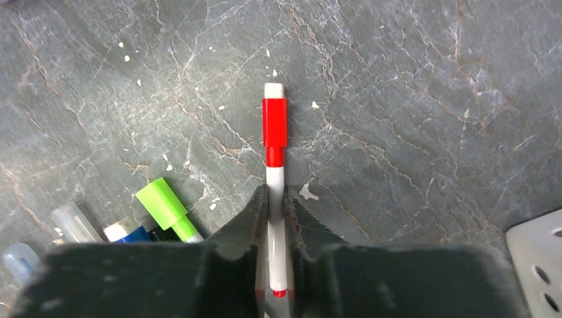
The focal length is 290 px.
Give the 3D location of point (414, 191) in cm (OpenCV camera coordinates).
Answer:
(7.2, 1.7, 15.2)

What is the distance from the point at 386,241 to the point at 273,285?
6.5 cm

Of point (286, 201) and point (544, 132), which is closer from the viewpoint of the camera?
point (286, 201)

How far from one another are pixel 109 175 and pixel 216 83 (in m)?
0.08

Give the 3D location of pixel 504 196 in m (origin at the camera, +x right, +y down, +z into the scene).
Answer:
(0.120, 0.019, 0.151)

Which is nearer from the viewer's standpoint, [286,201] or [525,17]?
[286,201]

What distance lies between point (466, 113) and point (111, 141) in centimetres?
18.7

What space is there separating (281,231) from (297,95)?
0.07m

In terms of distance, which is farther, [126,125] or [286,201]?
[126,125]

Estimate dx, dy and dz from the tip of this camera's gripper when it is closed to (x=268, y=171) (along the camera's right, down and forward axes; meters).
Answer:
(-0.004, -0.011, -0.007)

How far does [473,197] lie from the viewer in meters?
0.15

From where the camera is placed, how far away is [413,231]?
15.5cm

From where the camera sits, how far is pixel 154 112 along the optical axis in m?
0.15

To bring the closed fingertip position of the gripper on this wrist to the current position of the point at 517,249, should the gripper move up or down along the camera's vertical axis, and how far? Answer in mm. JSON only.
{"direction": "down", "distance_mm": 29}

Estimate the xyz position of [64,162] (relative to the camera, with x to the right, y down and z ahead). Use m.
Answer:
(-0.118, 0.001, 0.155)

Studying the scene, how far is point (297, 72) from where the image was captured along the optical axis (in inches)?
5.77

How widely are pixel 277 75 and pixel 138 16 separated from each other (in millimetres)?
77

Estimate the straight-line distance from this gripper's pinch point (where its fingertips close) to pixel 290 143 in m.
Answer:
0.03

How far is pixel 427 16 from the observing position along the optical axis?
142 mm

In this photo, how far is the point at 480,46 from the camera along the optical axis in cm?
14.3

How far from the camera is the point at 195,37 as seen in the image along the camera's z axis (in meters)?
0.15

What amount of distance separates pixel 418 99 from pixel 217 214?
0.12 m

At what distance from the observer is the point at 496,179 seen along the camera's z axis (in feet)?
0.49

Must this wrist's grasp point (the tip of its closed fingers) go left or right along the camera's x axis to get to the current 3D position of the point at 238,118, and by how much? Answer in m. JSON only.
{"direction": "left", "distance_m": 0.020}

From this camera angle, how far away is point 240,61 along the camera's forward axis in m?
0.15
